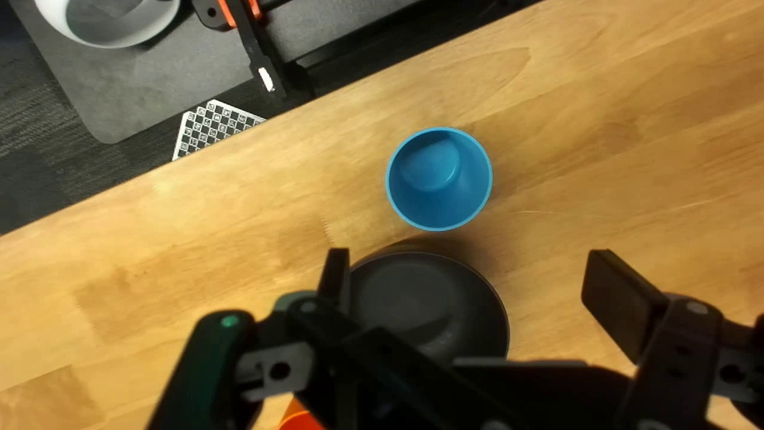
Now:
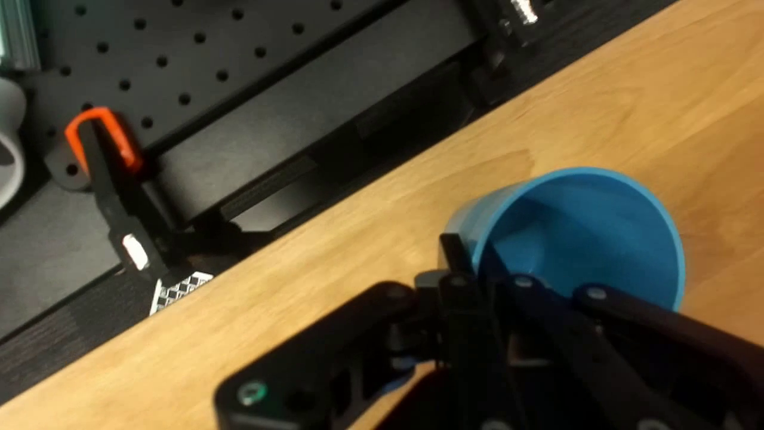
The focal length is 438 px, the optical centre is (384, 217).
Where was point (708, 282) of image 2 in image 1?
[618, 155]
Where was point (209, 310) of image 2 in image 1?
[297, 126]
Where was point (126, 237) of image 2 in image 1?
[261, 69]
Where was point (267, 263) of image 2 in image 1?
[339, 100]
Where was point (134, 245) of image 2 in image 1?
[265, 75]
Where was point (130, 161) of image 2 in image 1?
[256, 13]
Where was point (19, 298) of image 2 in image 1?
[168, 99]
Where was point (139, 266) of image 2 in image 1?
[268, 89]
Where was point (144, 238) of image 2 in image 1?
[272, 71]
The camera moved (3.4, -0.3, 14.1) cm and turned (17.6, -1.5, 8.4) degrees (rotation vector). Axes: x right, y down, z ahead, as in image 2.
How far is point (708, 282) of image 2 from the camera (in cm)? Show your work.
In image 1: (618, 155)
Lens distortion: small
Corrected for the turn = (618, 155) rotated by (-17.6, 1.5, -8.4) degrees = (629, 255)
Parallax in x = 629 − 708 = -79 px
Pixels from centre = 629 − 384 = 245 px
Depth = (focal length × move right − pixels from centre × move ahead) ÷ parallax = (438 × 3.4 − 245 × 14.1) ÷ (-79) = (1489.2 − 3454.5) ÷ (-79) = -1965.3 ÷ (-79) = 24.9 cm
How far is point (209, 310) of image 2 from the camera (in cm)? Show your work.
In image 1: (297, 126)
Lens distortion: small
Corrected for the turn = (297, 126) rotated by (-17.6, 1.5, -8.4) degrees = (308, 274)
Parallax in x = 308 − 209 = 99 px
Pixels from centre = 308 − 384 = -76 px
Depth = (focal length × move right − pixels from centre × move ahead) ÷ parallax = (438 × 3.4 − (-76) × 14.1) ÷ 99 = (1489.2 − (-1071.6)) ÷ 99 = 2560.8 ÷ 99 = 25.9 cm
